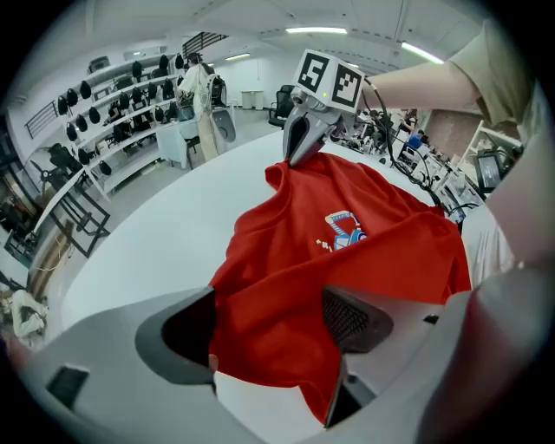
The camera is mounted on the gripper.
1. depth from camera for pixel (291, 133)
Close to 22.1 centimeters.
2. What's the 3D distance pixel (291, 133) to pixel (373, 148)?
Looks like 417.0 centimeters.
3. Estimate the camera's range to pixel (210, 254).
Estimated at 14.5 centimeters.
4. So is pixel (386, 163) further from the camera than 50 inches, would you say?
Yes.
